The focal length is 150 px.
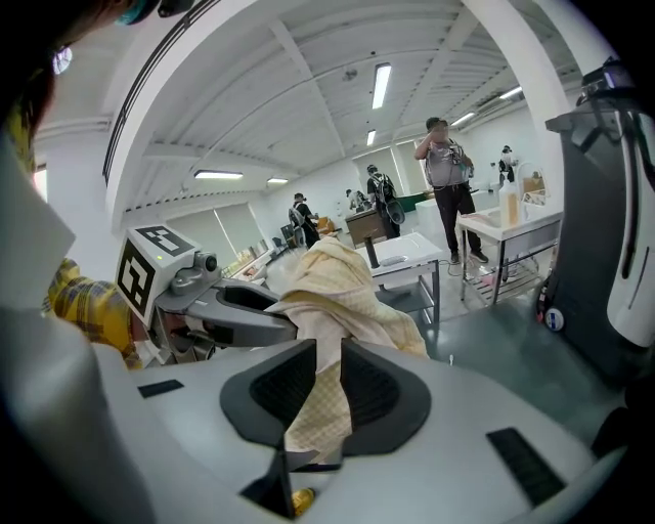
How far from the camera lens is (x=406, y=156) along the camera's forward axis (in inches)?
176.47

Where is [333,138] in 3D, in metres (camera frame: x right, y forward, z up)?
(0.106, 3.485, 3.387)

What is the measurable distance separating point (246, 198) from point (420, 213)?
18.277ft

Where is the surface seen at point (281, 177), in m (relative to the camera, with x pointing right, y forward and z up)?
(-1.581, 4.666, 2.919)

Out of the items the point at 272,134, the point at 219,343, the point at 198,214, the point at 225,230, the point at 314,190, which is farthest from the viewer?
the point at 314,190

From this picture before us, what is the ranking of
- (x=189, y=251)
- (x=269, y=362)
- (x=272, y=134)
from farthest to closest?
(x=272, y=134)
(x=189, y=251)
(x=269, y=362)

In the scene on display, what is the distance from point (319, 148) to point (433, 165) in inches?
146.72

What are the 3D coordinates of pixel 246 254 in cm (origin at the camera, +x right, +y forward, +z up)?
(-284.7, 493.0, 35.2)

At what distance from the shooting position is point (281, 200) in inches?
217.06

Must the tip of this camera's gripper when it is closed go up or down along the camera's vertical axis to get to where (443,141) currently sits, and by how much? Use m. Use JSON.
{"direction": "up", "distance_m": 1.316}

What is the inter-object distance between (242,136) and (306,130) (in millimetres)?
1385

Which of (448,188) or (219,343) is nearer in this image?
(219,343)

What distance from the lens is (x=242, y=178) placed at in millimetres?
3694

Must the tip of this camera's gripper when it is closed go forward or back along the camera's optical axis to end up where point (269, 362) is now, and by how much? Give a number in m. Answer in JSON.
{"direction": "back", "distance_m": 0.037}

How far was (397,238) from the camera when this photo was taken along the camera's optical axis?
1014mm

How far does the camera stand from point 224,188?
3.777 metres

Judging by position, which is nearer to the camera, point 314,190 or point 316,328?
point 316,328

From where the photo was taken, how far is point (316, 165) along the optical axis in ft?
16.162

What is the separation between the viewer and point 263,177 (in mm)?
4354

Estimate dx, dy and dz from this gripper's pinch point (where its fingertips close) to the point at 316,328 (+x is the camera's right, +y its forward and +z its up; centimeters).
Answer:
(-0.5, 3.1, -0.6)

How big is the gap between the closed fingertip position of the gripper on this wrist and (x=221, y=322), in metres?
0.081

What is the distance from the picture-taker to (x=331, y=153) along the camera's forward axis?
441.3 cm

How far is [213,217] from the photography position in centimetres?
380.1

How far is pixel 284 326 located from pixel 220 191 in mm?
5406

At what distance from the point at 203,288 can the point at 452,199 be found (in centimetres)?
214.2

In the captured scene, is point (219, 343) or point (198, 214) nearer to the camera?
point (219, 343)

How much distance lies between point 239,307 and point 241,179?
4.994m
